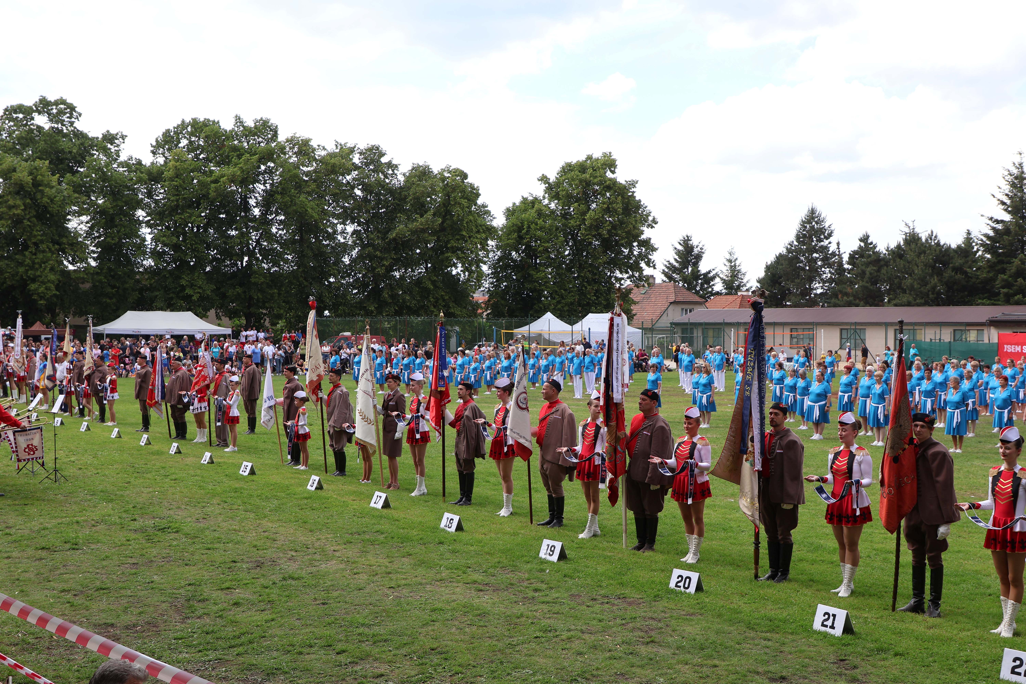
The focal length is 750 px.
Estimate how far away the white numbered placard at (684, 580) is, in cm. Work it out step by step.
Edges: (670, 581), (703, 587)
Physical span ≈ 37.6 cm
Span in the image = sqrt((703 - 670)^2 + (587 - 581)^2) = 34 px
Depth = focal length * physical span / span in the image = 750 * 37.6 / 34 = 829.4 cm
